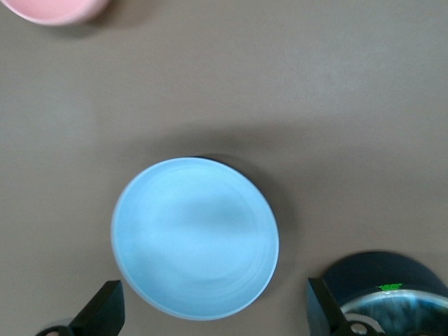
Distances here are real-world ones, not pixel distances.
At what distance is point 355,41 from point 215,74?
15.0cm

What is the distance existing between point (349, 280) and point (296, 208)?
95mm

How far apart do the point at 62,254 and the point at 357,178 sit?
403 millimetres

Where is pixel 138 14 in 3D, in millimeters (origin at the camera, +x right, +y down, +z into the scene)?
(-95, -172, 352)

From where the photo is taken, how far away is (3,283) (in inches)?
18.60

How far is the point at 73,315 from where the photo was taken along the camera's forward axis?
0.46 meters

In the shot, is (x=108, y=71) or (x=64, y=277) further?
(x=64, y=277)

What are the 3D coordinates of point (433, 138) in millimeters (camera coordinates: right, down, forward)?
(218, -31, 312)

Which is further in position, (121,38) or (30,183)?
(30,183)

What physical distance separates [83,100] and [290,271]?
32.8 centimetres

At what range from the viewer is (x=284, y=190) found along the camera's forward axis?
35.8cm

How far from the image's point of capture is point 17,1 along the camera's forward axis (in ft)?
1.10

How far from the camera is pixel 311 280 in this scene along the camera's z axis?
139mm

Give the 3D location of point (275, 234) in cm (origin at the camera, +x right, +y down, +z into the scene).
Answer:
(5.8, 7.5, 34.8)

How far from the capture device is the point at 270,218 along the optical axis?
1.154 ft

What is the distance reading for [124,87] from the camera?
0.37 meters

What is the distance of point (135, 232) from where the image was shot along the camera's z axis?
390mm

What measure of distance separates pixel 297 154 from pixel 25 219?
0.38 meters

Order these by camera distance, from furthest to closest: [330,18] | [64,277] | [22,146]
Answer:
[64,277] → [22,146] → [330,18]

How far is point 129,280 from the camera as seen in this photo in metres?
0.39

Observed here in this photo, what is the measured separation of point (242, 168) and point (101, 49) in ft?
0.71

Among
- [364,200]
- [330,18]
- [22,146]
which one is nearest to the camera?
[330,18]

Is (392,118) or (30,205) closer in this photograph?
(392,118)
